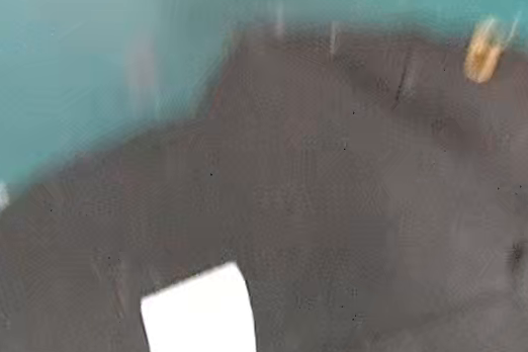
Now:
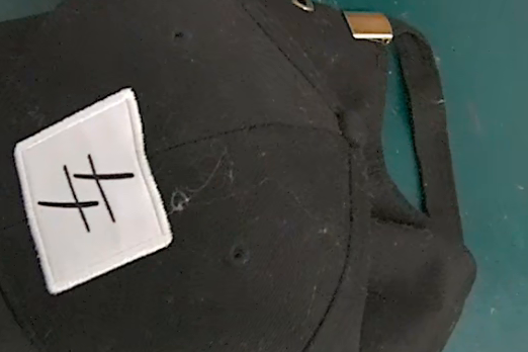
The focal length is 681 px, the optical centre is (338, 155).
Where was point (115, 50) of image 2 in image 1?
[226, 222]
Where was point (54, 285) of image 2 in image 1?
out of view
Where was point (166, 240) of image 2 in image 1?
out of view
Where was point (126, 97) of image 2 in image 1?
[238, 276]
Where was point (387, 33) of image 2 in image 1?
out of view
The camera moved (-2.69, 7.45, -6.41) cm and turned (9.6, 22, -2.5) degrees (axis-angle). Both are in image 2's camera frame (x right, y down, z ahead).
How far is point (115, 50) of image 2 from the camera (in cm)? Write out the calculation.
Match in image 1: (226, 222)
Lens distortion: small, but non-square pixels can throw off triangulation
Estimated depth: about 22.2 cm
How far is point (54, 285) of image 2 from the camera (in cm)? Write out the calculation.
Match in image 1: out of view, so can't triangulate
Estimated depth: about 21.5 cm
